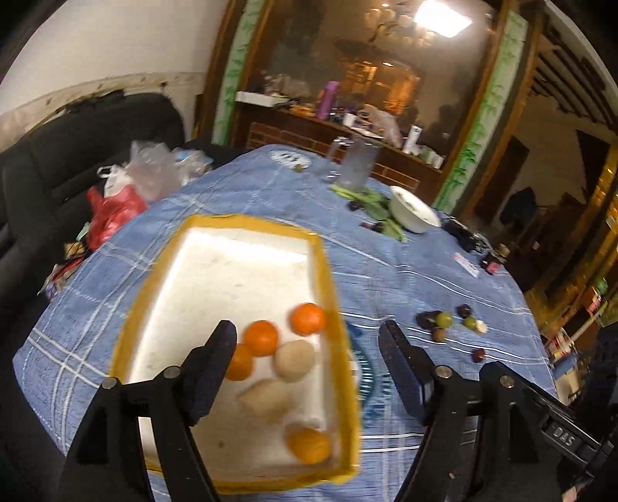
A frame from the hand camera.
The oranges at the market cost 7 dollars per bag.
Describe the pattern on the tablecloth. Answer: It is blue with thin white lines crossing to form checks.
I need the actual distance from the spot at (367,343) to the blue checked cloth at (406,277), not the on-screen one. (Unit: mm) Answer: 172 millimeters
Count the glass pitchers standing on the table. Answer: One pitcher
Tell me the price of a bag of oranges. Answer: 7 dollars
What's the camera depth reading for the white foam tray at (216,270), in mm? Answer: 276 millimeters
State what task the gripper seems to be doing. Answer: It seems to be sorting or picking up fruit and vegetables around a tray on a table.
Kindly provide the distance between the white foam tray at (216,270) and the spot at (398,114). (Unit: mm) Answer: 1309 millimeters
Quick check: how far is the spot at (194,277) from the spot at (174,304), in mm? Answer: 46 millimeters
